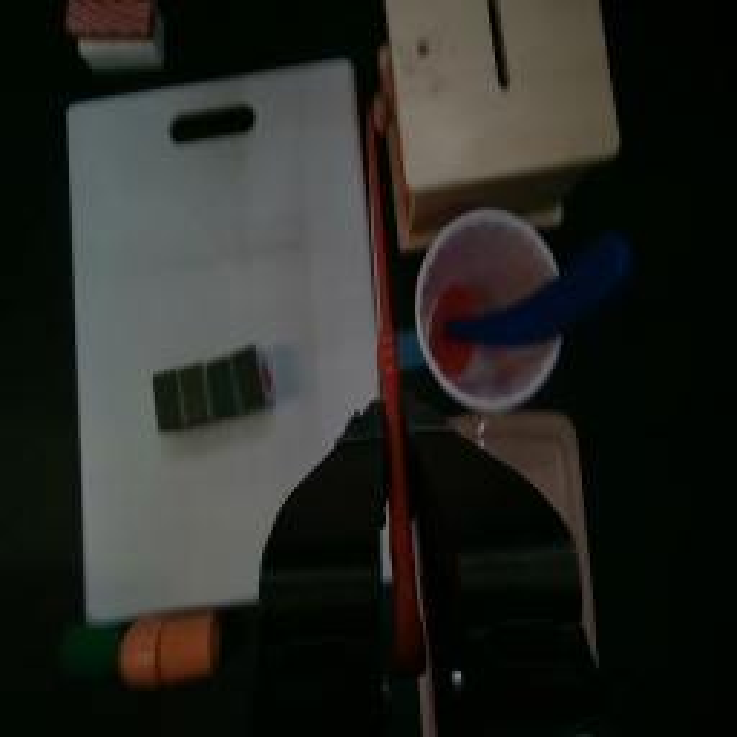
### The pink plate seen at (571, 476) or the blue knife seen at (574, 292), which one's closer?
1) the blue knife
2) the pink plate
1

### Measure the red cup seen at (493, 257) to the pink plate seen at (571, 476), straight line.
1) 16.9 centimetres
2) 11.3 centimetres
1

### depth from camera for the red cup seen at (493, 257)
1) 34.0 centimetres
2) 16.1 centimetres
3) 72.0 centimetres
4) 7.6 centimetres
1

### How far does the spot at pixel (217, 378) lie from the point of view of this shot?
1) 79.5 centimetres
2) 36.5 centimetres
2

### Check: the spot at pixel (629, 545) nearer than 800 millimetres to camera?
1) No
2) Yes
2

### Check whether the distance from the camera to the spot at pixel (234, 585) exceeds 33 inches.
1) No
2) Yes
1

